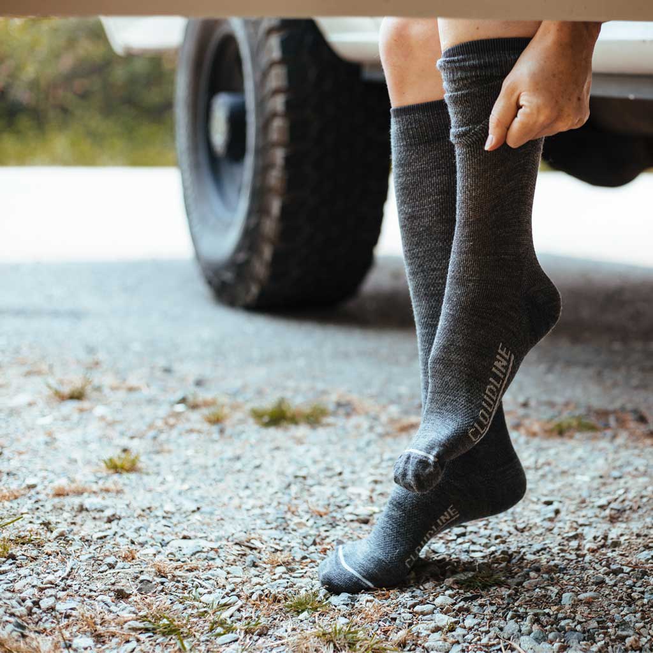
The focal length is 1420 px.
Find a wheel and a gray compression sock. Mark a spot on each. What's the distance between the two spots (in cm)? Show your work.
Wheel: at (278, 161), depth ≈ 281.6 cm
Gray compression sock: at (426, 281), depth ≈ 163.4 cm
Gap across the image ≈ 34.5 cm
Depth gap = 281.6 − 163.4 = 118.2 cm
Distance = √(gap across the image² + depth gap²) = √(34.5² + 118.2²) = 123.1 cm
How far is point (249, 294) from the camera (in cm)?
305.8
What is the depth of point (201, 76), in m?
3.389
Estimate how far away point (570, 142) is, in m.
2.695
